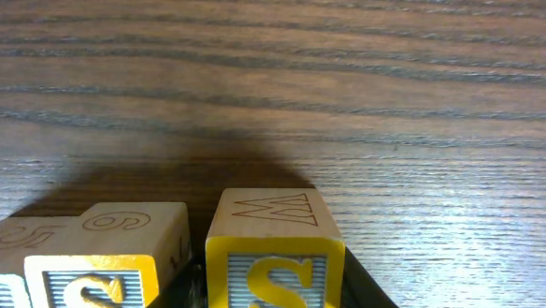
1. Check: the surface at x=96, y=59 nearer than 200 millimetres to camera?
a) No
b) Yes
b) Yes
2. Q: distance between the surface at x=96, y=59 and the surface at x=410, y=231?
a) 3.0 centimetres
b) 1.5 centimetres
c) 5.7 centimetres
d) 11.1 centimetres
d) 11.1 centimetres
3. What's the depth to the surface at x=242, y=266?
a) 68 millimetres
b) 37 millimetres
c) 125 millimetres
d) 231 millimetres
a) 68 millimetres
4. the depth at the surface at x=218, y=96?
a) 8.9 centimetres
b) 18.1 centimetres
a) 8.9 centimetres
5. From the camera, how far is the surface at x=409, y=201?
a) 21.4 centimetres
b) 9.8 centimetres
b) 9.8 centimetres
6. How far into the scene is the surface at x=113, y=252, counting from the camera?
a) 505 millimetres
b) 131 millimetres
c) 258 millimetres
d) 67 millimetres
d) 67 millimetres
